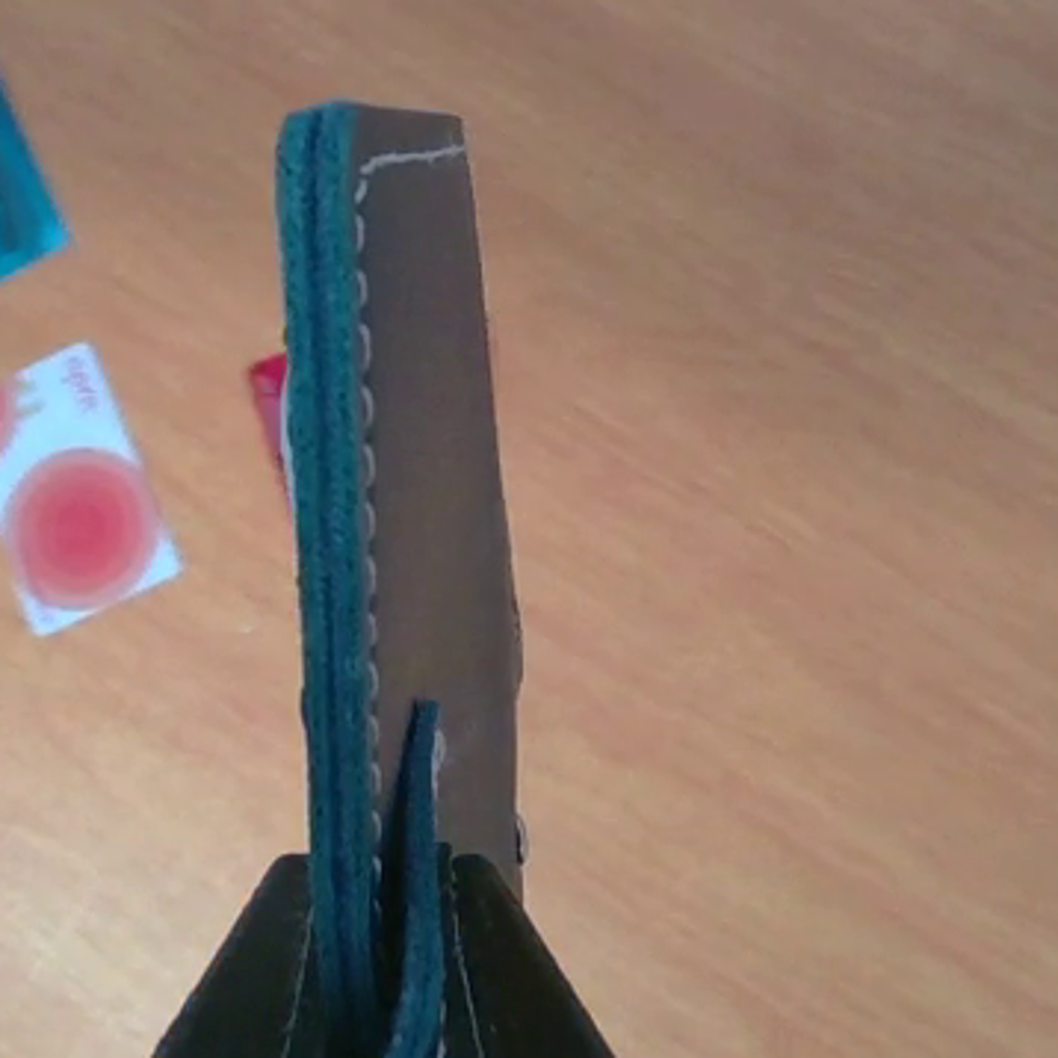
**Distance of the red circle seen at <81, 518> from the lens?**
Approximately 15 inches.

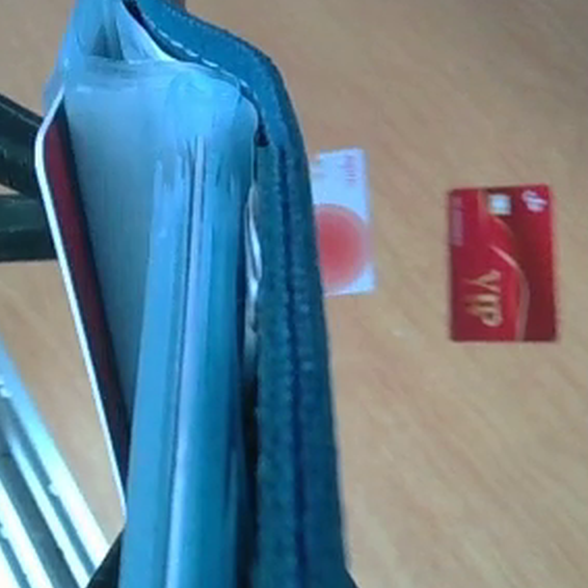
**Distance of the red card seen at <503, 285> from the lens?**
Approximately 17 inches.

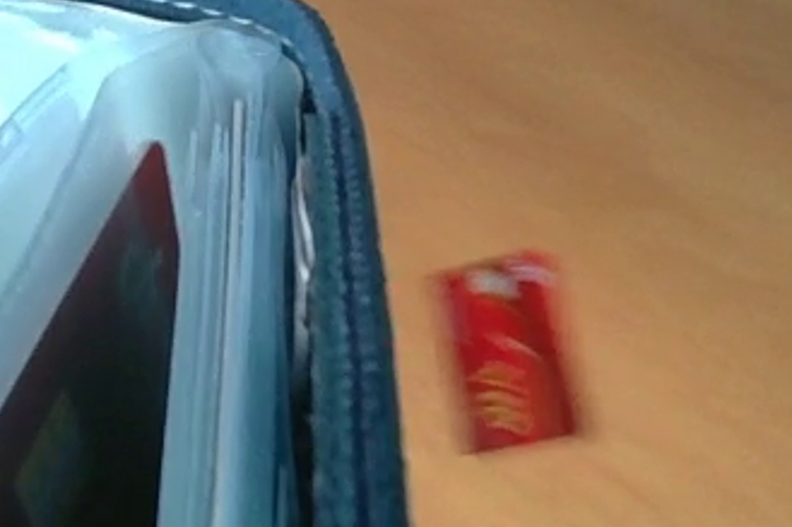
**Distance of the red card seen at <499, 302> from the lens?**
Approximately 17 inches.

